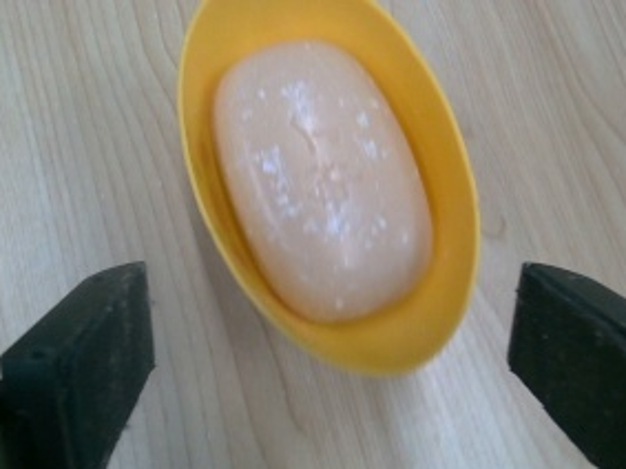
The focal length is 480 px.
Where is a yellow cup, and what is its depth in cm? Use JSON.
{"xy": [383, 344], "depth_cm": 14.0}
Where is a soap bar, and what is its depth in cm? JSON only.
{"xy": [321, 180], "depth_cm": 13.6}
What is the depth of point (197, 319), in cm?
18.7
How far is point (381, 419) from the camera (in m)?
0.18
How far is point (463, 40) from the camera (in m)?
0.20
